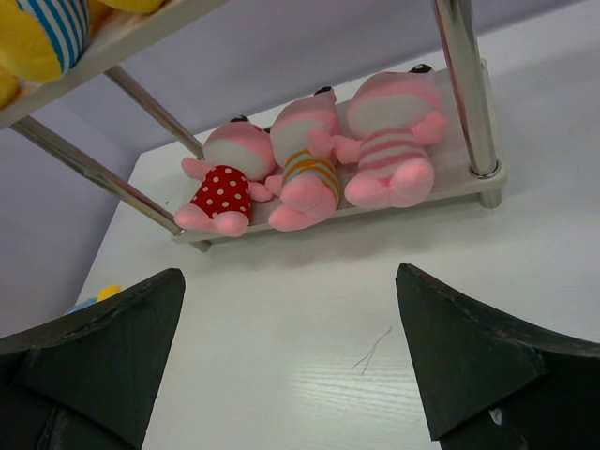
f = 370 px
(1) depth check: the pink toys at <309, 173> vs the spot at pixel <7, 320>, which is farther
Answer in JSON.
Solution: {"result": "spot at pixel <7, 320>"}
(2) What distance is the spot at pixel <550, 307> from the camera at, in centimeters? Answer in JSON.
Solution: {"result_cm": 35.7}
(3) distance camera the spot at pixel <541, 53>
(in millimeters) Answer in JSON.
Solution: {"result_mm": 511}
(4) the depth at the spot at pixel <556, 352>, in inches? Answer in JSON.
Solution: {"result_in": 2.4}
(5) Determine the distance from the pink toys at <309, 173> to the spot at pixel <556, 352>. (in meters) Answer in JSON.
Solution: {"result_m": 0.363}
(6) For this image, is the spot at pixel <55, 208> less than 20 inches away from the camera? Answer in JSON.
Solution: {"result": false}
